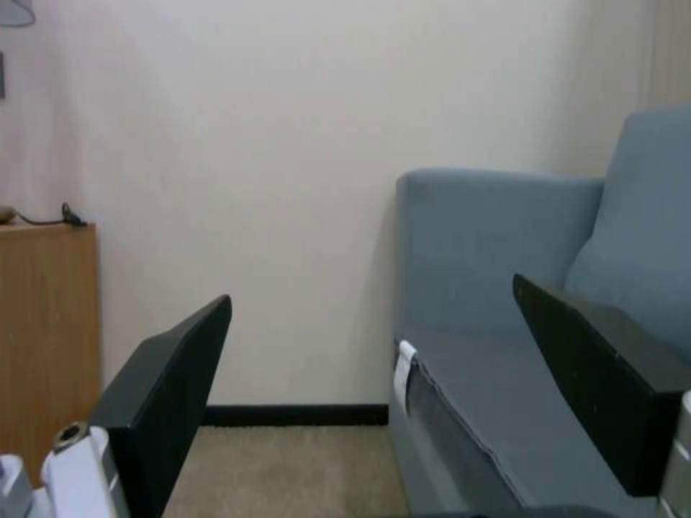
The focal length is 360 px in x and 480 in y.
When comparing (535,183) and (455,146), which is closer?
(535,183)

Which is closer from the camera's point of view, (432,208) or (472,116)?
(432,208)

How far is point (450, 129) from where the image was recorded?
3.378ft

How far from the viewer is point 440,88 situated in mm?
1016

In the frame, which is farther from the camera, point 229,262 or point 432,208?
point 229,262

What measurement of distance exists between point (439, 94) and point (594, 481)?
850 millimetres

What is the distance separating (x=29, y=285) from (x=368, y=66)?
0.89m

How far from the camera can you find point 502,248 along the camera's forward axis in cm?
88.2

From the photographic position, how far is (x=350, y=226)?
1030 mm

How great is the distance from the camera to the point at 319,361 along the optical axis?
3.469 feet

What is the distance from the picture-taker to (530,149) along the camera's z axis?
3.467ft

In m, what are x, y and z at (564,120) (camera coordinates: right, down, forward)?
(0.663, -0.304, 1.058)

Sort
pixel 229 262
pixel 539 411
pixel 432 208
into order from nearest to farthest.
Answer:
pixel 539 411
pixel 432 208
pixel 229 262

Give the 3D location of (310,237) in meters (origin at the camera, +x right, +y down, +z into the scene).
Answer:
(-0.098, -0.039, 1.023)

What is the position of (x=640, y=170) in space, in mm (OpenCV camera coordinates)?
(647, -139, 765)

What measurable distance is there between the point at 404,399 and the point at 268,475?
41.6cm

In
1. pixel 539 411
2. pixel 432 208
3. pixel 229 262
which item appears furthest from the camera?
pixel 229 262

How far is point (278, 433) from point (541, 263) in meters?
0.79

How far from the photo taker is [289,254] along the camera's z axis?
102.2cm

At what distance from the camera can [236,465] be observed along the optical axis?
88.8cm

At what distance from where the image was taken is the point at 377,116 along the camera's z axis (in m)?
1.01

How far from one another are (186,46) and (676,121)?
3.797 feet

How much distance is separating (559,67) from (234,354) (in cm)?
115.1
